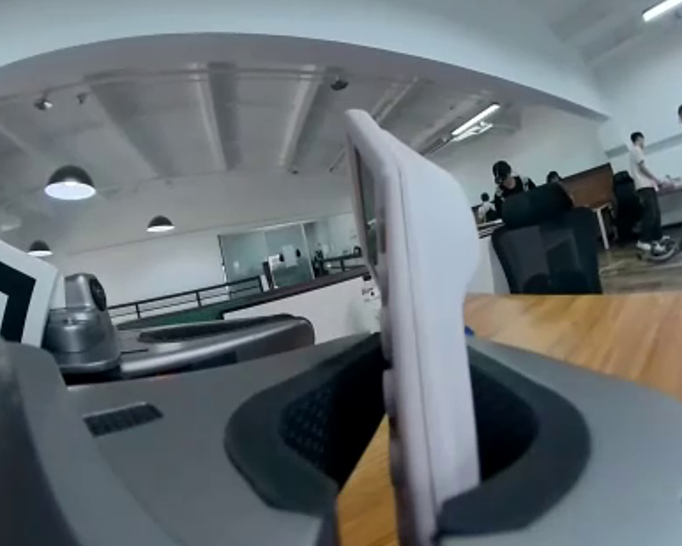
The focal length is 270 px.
<question>How far does the camera sit from the table seen at (621, 334)? [cm] No need to be exact. Format: JSON</question>
<answer>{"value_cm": 37}</answer>
<question>Between the table seen at (621, 334) and the calculator seen at (414, 327), what's the distance? [cm] No need to be exact. Format: JSON</question>
<answer>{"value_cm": 64}</answer>
<question>Distance, the spot at (529, 87) to the spot at (580, 181)? [cm] No need to be exact. Format: JSON</question>
<answer>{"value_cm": 276}</answer>
<question>Calculate the distance from the spot at (624, 145) to the spot at (318, 0). [cm] No need to be exact. Format: JSON</question>
<answer>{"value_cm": 453}</answer>
<question>What's the depth of the calculator seen at (414, 327) in this frame? [cm] No need to be exact. Format: JSON</question>
<answer>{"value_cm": 7}</answer>
<question>Guess how far the spot at (580, 181) is from the lens. [cm] No need to be exact. Format: JSON</question>
<answer>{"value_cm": 307}</answer>
<question>How far from the camera would you say the spot at (578, 225) is? [cm] No need to be exact. Format: JSON</question>
<answer>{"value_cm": 85}</answer>
